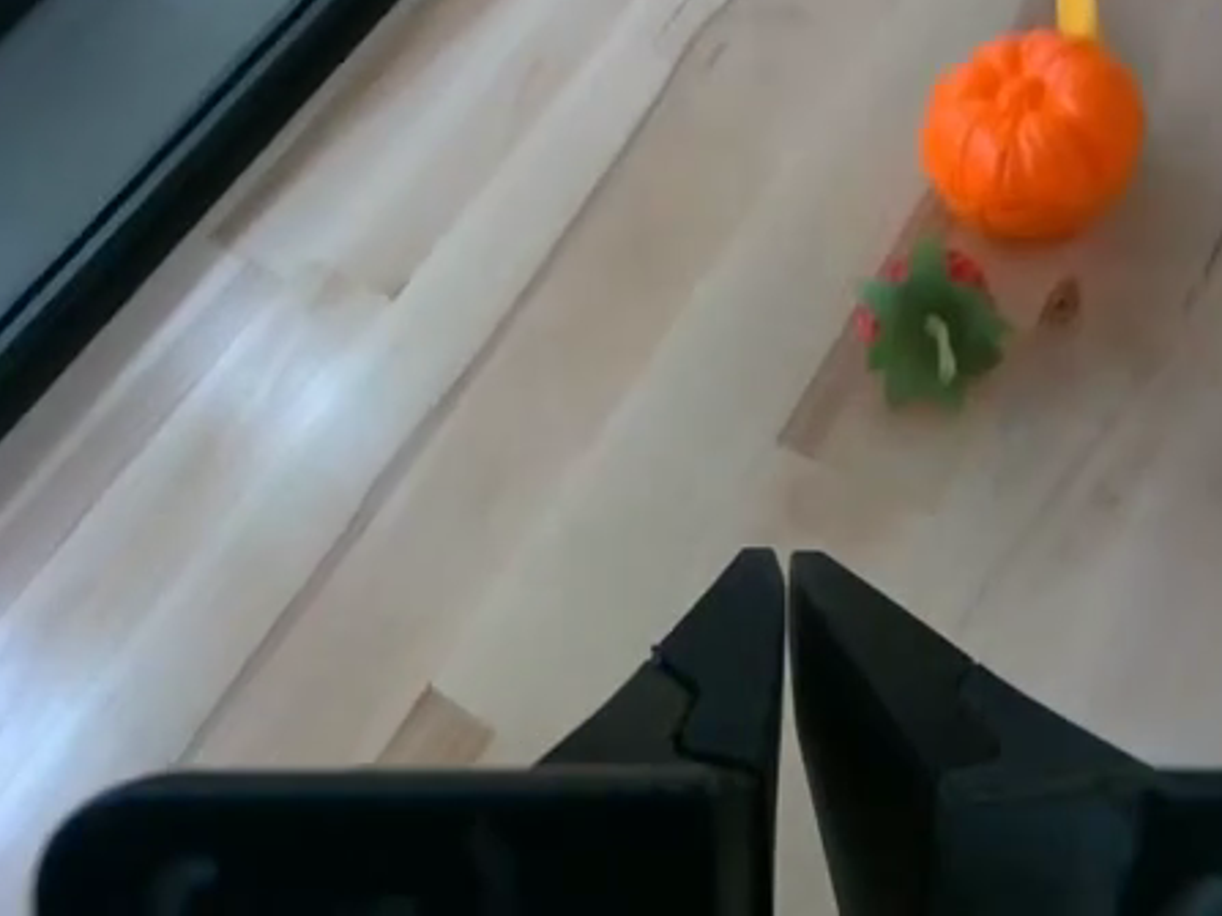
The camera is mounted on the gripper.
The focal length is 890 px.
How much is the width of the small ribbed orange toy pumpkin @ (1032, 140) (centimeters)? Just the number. 5.2
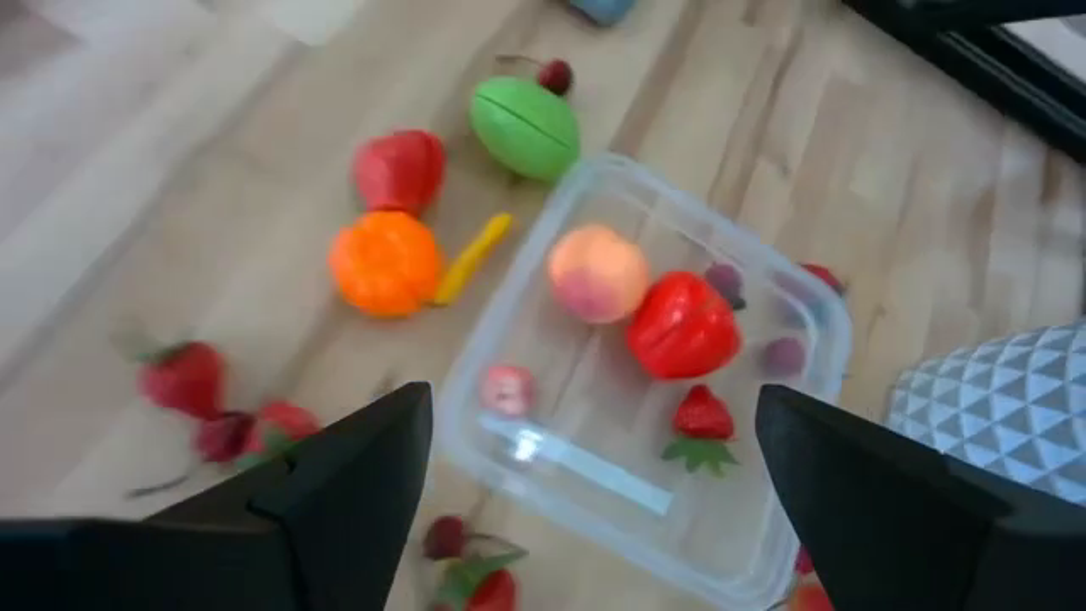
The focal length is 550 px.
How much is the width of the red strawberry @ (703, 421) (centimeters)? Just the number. 2.7
